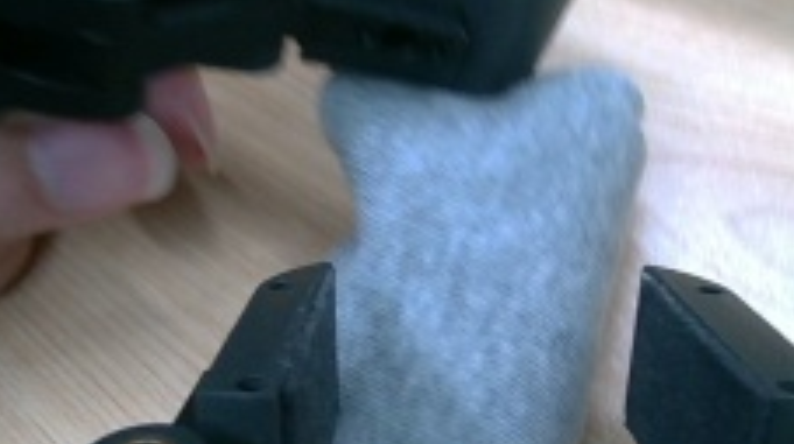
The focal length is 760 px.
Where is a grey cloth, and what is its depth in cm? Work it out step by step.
Position in the image: (491, 176)
Edges: (342, 347), (594, 349)
Size in pixels = √((594 - 342)² + (349 - 347)²) = 252 px
Real size ≈ 3.1 cm
Depth = focal length · real size / size in pixels = 760 · 3.1 / 252 = 9.3 cm
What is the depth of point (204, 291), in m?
0.152
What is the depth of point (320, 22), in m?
0.105
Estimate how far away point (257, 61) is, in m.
0.099
